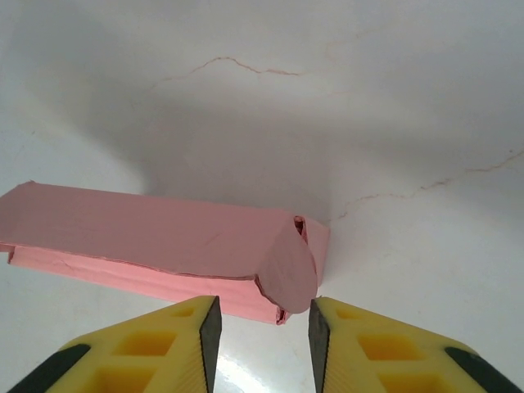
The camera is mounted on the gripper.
I need to line up with the paper box seen at (155, 233). How far sideways?
Answer:
0.046 metres to the left
Quick check: fingertips to the paper box seen at (155, 233), along the approach axis, how far?
Answer:
around 0.046 metres
